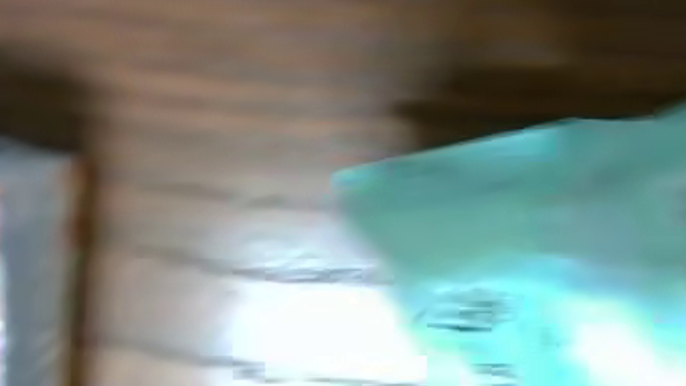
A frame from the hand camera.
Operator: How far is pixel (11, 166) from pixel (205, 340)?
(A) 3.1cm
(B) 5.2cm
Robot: (B)
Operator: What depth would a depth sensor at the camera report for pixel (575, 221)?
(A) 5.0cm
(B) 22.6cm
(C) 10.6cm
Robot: (C)
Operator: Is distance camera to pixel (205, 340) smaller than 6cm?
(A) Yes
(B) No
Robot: (B)
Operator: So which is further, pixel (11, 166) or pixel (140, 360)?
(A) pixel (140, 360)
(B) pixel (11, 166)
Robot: (A)
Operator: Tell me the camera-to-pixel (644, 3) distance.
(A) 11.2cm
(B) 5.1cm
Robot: (A)
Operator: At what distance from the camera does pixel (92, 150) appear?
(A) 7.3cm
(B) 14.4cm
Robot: (B)
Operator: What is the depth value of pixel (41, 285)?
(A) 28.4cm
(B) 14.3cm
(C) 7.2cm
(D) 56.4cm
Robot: (B)
